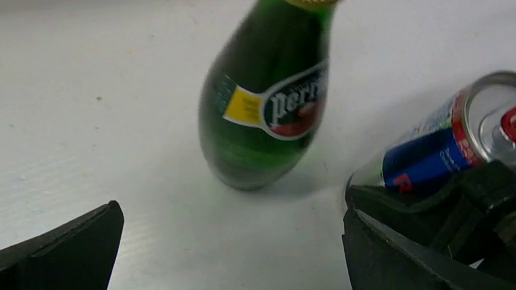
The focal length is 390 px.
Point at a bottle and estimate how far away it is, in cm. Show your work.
Location: (273, 89)
Endpoints: (232, 35), (328, 64)
Size in the image = √((328 − 232)² + (64 − 35)²) = 100 px
Physical size ≈ 4.2 cm
Depth = focal length × physical size / size in the image = 390 × 4.2 / 100 = 16.4 cm
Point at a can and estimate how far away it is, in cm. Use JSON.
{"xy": [488, 133], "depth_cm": 15.4}
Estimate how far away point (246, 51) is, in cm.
15.2
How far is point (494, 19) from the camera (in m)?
0.348
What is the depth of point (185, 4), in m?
0.312
